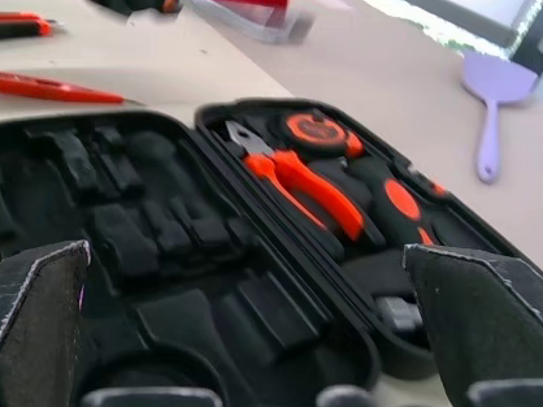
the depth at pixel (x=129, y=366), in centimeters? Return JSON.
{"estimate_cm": 20.5}
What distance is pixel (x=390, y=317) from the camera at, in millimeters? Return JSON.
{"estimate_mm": 260}
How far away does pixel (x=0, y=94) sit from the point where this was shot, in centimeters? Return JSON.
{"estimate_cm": 37.8}
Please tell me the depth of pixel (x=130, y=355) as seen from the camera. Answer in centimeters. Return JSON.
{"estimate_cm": 20.7}
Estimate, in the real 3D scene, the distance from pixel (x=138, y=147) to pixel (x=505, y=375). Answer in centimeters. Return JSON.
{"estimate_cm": 29.7}
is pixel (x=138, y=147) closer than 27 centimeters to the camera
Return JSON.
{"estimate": false}
